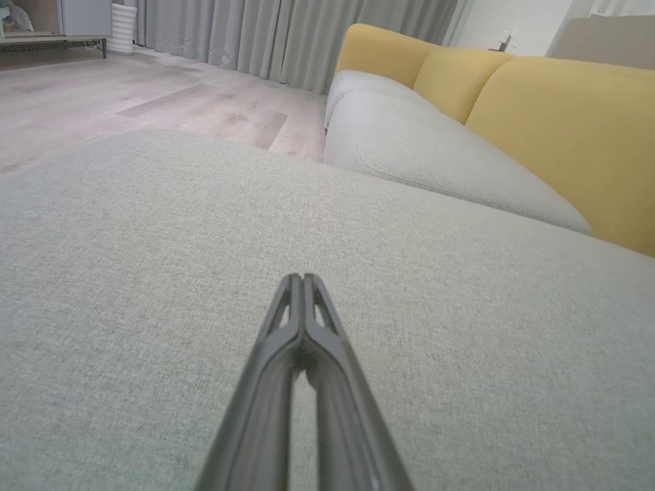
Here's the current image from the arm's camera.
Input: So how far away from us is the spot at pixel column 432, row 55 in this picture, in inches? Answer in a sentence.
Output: The depth of the spot at pixel column 432, row 55 is 96.2 inches.
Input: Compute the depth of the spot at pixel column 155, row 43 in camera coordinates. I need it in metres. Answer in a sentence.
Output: From the lens, the spot at pixel column 155, row 43 is about 3.287 metres away.
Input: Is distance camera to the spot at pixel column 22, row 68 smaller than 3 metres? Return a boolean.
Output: True
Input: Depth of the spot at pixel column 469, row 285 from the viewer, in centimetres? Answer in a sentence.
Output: The spot at pixel column 469, row 285 lies at roughly 28.4 centimetres from the camera.
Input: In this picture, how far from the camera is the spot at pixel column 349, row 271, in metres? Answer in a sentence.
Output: The z-distance from the camera to the spot at pixel column 349, row 271 is 0.258 metres.
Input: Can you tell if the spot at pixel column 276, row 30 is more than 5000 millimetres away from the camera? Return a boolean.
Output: False
